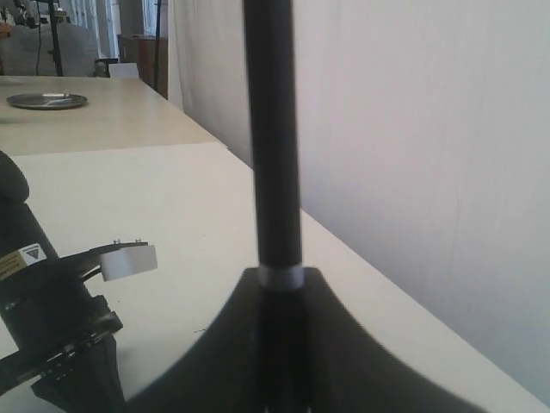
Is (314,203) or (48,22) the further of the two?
(48,22)

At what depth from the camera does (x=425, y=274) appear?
618 millimetres

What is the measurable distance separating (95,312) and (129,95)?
1691 millimetres

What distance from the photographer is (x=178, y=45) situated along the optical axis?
1854 mm

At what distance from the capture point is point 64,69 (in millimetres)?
2852

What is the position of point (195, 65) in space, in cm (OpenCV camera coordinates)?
(-30.8, -54.6, 163.1)

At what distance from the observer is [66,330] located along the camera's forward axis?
0.333m

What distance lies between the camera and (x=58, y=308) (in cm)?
33.4

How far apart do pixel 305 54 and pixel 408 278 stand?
47.9 centimetres

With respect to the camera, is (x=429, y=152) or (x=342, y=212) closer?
(x=429, y=152)

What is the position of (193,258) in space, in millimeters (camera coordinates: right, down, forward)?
(-117, 74, 612)

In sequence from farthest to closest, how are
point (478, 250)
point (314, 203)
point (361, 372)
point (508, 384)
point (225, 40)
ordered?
1. point (225, 40)
2. point (314, 203)
3. point (478, 250)
4. point (508, 384)
5. point (361, 372)

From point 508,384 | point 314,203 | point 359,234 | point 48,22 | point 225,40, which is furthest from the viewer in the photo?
point 48,22

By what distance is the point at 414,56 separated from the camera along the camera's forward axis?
1.902ft

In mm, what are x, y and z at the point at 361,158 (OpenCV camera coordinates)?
(148, -82, 719)

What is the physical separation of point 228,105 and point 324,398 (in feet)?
4.290

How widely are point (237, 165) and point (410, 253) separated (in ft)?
1.678

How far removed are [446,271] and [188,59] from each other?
4.775 ft

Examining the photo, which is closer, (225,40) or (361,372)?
(361,372)

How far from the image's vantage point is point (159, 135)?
124.7cm

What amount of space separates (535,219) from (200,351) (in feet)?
1.567

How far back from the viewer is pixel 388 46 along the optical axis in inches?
24.53

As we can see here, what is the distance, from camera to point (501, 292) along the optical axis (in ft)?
1.667
